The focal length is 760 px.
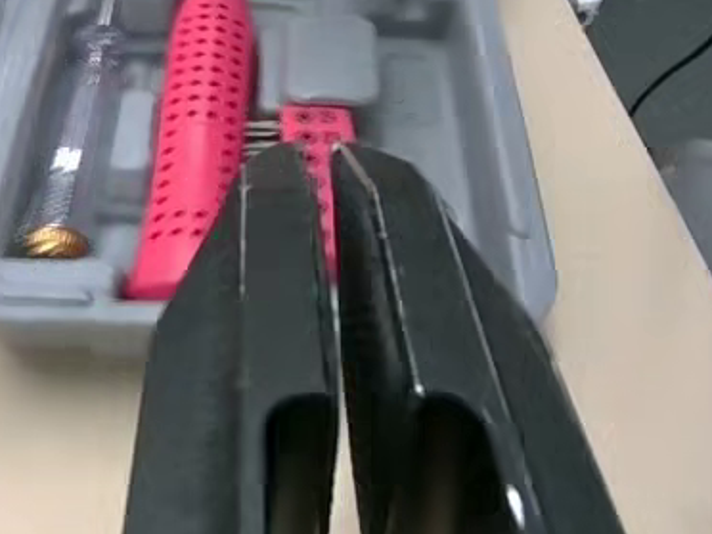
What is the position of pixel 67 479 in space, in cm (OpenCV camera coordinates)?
(-5.8, 4.3, 14.8)

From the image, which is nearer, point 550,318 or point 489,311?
point 489,311

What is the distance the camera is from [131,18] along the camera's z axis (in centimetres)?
19.1

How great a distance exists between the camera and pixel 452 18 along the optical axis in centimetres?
20.0

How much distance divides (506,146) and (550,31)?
2.74 inches

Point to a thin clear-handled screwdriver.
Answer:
(81, 113)

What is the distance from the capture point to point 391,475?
65 mm

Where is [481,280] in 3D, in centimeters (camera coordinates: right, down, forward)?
(1.1, 0.1, 6.9)

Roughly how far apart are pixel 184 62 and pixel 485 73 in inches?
2.89

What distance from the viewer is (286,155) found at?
0.274ft

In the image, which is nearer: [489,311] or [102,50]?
[489,311]

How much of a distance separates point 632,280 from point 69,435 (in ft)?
0.423

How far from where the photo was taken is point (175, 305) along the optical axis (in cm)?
6.5

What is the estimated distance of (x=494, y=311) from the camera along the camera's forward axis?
0.067 meters

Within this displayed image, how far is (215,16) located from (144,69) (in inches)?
0.95

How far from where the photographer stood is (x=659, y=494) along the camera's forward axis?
0.154 metres

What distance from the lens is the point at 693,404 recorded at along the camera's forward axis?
6.47 inches
